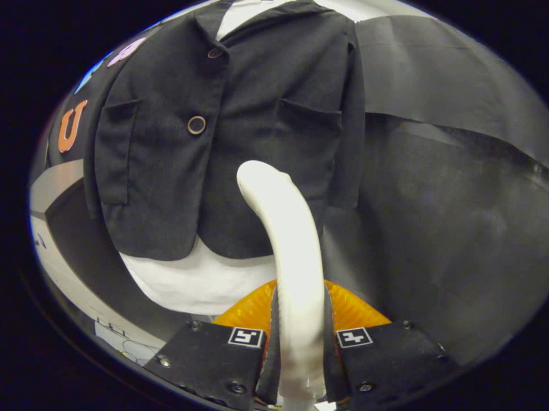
[request] Checking: how far is the surface at (345,236) from my camera right now, in m?
[reply] 0.599
[request] Please tell me the depth of the surface at (411,192) as seen from the camera. Answer in m.
[reply] 0.351
[request] How far is the surface at (420,277) from me, looking through this camera, in m?
[reply] 0.320
